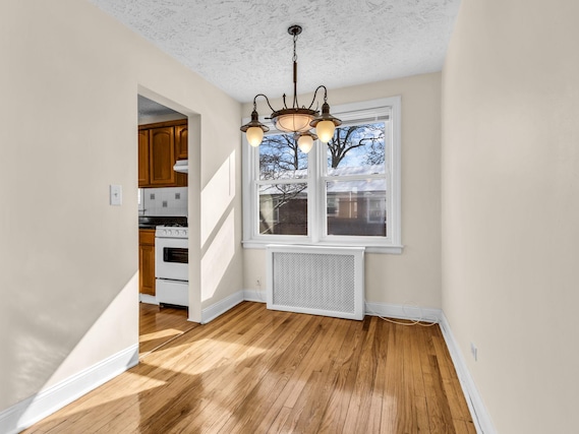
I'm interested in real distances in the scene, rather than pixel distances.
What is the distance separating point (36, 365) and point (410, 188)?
331 centimetres

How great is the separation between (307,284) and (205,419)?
1945 mm

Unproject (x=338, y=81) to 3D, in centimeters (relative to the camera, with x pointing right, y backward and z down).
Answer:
(51, -340, -143)

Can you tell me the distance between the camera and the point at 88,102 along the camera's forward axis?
2.01 metres

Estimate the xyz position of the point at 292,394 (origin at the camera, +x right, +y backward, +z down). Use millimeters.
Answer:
(17, -1996, 1108)

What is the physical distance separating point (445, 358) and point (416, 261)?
42.2 inches

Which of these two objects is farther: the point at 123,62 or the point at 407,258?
the point at 407,258

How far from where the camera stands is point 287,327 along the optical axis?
3132 mm

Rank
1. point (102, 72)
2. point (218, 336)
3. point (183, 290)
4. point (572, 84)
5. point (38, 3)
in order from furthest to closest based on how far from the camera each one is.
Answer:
point (183, 290), point (218, 336), point (102, 72), point (38, 3), point (572, 84)

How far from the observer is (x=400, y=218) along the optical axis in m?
3.41

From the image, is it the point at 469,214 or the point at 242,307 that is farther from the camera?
the point at 242,307

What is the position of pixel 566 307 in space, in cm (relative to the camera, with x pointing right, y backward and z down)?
(76, -90, 25)

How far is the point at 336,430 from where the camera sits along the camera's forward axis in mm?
1684

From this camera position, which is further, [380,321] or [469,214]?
[380,321]

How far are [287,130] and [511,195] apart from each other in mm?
1233

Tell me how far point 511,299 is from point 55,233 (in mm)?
2316

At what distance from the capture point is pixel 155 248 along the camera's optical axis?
3798 millimetres

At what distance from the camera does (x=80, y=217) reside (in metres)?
1.97

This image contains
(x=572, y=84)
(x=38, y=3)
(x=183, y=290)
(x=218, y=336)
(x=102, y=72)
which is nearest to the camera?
(x=572, y=84)

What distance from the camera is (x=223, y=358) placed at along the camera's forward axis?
2476 mm

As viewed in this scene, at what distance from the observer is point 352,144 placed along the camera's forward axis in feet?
12.0

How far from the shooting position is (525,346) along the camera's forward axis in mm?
1170

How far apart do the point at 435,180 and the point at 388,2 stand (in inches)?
68.4
